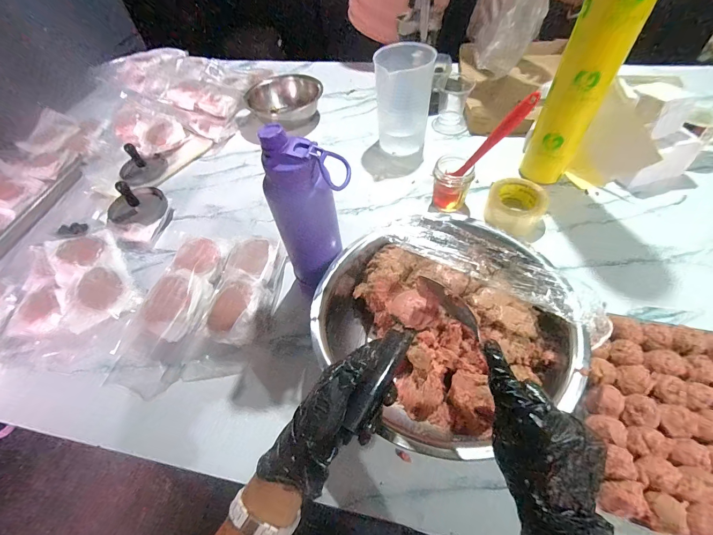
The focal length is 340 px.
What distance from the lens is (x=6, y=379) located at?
1.775 feet

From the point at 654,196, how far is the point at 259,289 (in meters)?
0.806

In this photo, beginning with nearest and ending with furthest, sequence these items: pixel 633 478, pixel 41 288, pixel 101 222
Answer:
pixel 633 478 < pixel 41 288 < pixel 101 222

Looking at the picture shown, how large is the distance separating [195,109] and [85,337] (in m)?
0.603

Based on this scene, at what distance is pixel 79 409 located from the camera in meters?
0.520

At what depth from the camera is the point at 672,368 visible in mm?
461

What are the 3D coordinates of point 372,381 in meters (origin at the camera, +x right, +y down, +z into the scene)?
(0.015, 0.107, 0.317)

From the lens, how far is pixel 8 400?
530 millimetres

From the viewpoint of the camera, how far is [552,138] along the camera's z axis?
642 mm

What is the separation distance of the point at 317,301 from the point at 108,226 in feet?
1.714

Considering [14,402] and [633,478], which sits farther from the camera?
[14,402]

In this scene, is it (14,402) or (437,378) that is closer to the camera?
(437,378)

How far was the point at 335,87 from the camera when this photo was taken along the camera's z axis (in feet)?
3.372

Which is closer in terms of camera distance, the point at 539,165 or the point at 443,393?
the point at 443,393

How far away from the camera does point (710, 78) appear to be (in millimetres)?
915

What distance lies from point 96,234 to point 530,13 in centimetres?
104.3

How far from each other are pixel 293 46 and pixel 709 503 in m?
2.410

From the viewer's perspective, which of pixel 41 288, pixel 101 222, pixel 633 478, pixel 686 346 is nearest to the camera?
pixel 633 478

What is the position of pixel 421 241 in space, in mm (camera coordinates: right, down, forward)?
(103, -42, 537)

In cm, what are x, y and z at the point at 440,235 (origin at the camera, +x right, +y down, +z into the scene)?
(13.4, -5.1, 53.2)

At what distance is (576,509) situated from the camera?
243mm

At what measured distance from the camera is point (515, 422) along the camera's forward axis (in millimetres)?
268

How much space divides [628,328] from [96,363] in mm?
836
